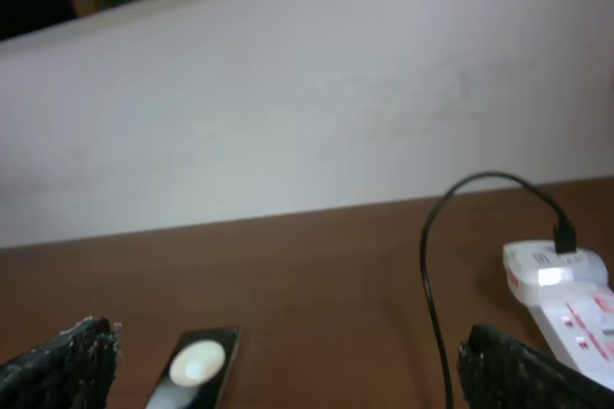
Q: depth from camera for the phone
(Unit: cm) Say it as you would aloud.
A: Thirty-four centimetres.
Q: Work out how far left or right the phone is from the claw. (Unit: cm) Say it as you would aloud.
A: Left eleven centimetres.
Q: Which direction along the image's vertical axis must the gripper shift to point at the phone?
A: Down.
